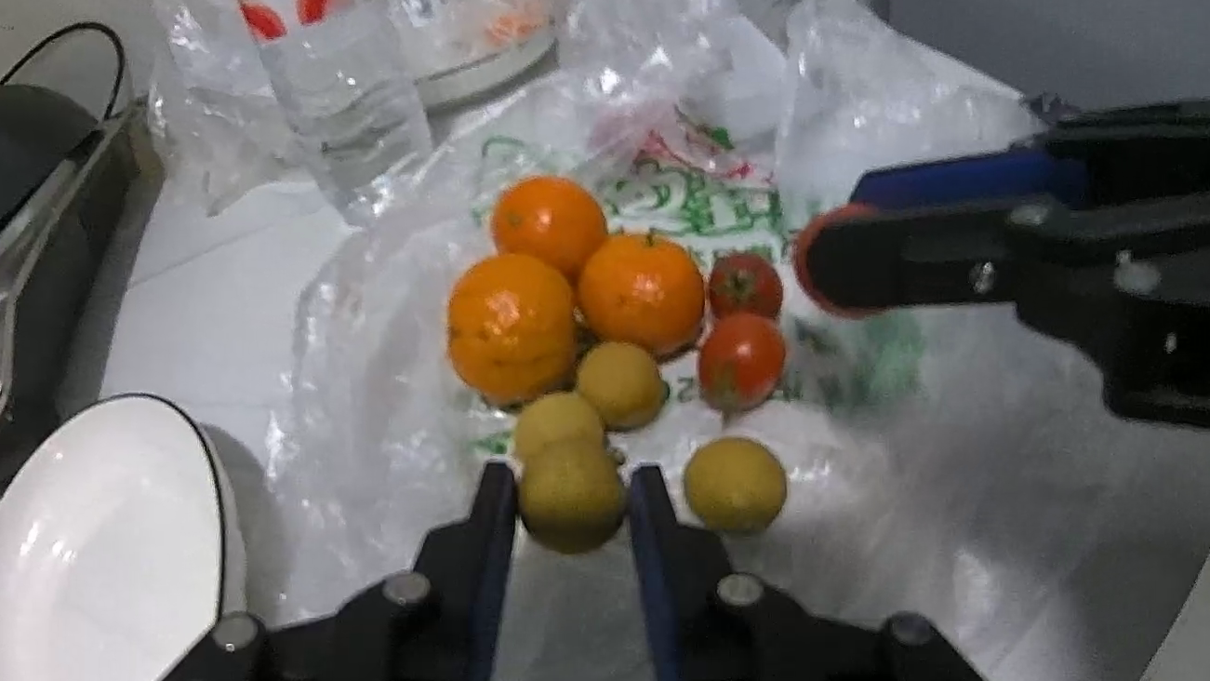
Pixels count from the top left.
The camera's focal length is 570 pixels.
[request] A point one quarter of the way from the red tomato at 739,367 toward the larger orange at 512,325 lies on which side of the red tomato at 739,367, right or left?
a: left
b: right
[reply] a
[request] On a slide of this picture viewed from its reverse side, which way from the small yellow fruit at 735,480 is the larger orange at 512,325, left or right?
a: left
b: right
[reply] b
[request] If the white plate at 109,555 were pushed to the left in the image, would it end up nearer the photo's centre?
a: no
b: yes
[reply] a
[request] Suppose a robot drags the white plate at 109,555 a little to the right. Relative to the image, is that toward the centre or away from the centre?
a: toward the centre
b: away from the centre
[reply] a
